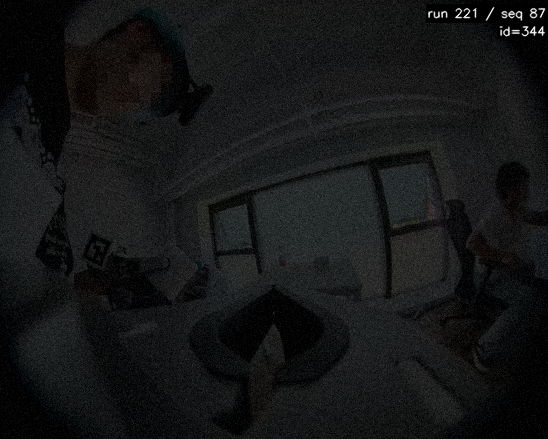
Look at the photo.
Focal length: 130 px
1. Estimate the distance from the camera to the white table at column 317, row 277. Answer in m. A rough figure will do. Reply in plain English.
About 0.83 m.
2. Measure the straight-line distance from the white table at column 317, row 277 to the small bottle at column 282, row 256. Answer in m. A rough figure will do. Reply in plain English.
Looks like 0.40 m.
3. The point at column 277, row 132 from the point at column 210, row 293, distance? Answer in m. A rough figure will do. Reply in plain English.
~2.10 m
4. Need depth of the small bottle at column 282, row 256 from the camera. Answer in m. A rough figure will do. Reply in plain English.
It's 1.16 m away.
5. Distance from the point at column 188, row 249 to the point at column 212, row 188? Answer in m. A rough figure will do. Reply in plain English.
They're about 1.22 m apart.
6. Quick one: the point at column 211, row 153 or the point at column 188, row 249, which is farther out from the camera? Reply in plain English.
I'd go with the point at column 188, row 249.
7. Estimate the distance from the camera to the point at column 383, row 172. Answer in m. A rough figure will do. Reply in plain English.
Looks like 1.27 m.
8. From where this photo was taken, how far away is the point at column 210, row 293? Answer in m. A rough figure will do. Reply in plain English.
Close to 1.53 m.
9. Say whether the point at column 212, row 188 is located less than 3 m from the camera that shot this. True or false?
True
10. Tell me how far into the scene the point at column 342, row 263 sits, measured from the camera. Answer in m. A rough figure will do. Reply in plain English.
1.01 m, roughly.
